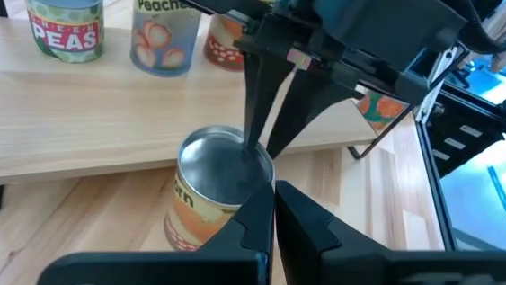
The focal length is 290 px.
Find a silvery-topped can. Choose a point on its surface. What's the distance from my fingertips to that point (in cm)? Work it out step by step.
Where the fingertips would meet: at (273, 193), depth ≈ 11.0 cm
Silvery-topped can: at (166, 20), depth ≈ 26.6 cm
Ahead = object depth - fingertip depth = 26.6 - 11.0 = 15.6 cm
Right of the fingertips ≈ -8.3 cm
Down from the fingertips ≈ -13.2 cm
Distance = √(ahead² + right² + down²) = √(15.6² + (-8.3)² + (-13.2)²) = 22.1 cm
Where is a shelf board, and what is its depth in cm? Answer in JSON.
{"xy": [93, 118], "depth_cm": 25.4}
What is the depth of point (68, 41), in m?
0.268
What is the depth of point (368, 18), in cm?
12.3
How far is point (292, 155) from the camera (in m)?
0.366
